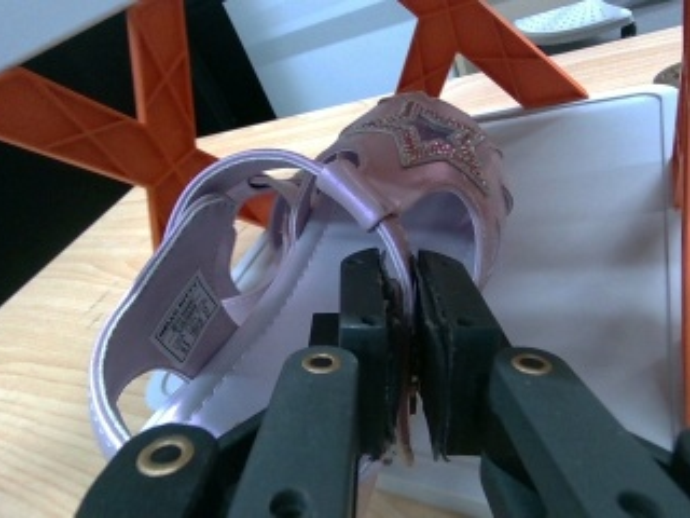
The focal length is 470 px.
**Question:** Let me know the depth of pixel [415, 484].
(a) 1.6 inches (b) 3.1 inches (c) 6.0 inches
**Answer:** (c)

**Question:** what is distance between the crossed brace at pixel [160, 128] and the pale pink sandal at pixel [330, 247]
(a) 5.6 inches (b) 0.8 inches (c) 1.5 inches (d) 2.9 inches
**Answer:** (a)

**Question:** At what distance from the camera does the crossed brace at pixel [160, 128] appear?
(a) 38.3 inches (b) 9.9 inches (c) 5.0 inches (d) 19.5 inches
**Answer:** (b)

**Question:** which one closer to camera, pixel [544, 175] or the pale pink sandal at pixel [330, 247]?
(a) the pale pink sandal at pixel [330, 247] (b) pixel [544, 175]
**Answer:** (a)

